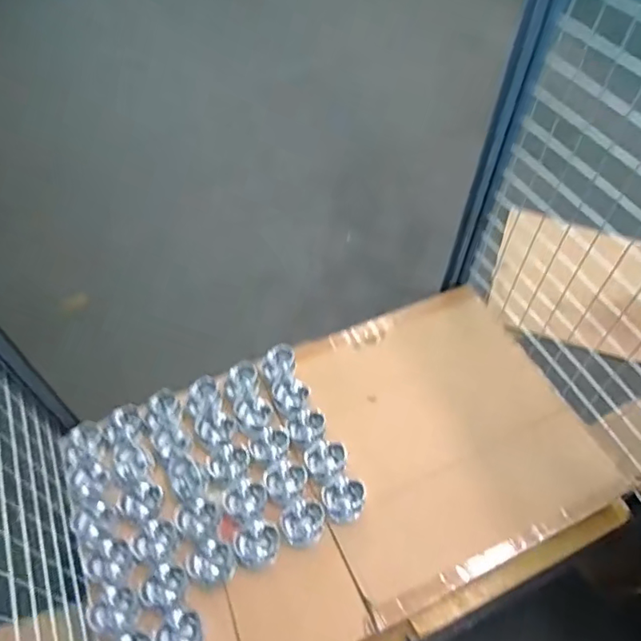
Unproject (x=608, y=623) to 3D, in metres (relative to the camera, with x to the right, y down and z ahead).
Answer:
(0.618, 0.649, 1.137)

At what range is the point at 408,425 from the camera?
1092 mm

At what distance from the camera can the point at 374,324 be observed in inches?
50.67

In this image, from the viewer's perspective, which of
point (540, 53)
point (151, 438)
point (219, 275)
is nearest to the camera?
point (540, 53)

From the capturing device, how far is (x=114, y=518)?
3.248 ft

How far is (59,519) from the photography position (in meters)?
0.918

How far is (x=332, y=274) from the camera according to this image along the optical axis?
200.6cm

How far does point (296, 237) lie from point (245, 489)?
1.216 metres

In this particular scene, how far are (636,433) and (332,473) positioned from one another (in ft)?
1.890

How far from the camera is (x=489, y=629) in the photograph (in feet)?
3.924

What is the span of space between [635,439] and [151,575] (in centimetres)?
93.7

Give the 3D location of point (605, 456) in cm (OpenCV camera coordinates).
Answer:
(56.4, 27.0, 105.0)

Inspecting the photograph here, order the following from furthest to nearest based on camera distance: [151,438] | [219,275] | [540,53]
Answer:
1. [219,275]
2. [151,438]
3. [540,53]

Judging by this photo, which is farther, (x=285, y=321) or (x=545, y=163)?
(x=285, y=321)

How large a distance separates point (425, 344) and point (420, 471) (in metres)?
0.307

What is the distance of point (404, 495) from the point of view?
39.81 inches

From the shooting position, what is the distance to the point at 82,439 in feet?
3.536

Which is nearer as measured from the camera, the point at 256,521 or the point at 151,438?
the point at 256,521

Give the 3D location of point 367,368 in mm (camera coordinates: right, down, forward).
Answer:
(106, 110, 1200)

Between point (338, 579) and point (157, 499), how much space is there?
36.9 cm

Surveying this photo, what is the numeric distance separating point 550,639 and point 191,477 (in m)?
0.862

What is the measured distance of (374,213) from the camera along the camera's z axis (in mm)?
2048

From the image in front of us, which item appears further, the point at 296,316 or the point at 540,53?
the point at 296,316
